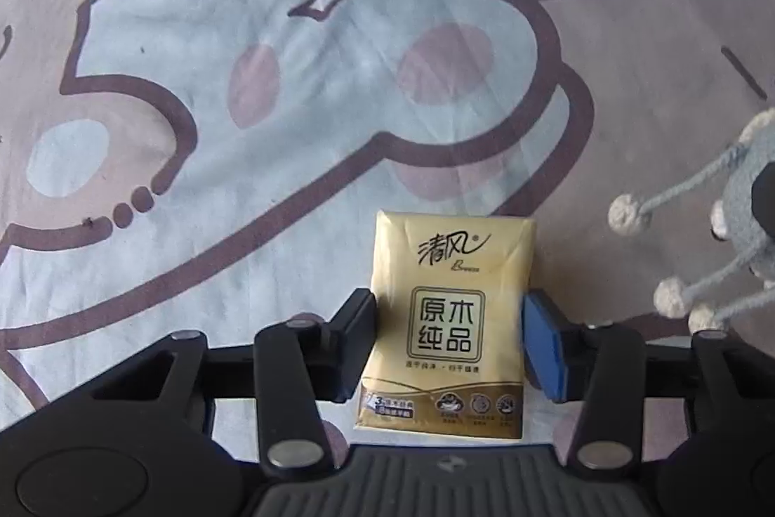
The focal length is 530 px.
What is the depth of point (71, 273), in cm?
20.6
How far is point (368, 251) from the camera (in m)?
0.209
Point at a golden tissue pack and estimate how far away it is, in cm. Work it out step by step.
Location: (449, 280)
Opposite edges: (438, 433), (452, 217)
Size in the image = sqrt((452 - 438)^2 + (433 - 217)^2) = 216 px
True size ≈ 6.2 cm
Distance = focal length * true size / size in the image = 530 * 6.2 / 216 = 15.2 cm
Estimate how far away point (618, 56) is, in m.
0.245
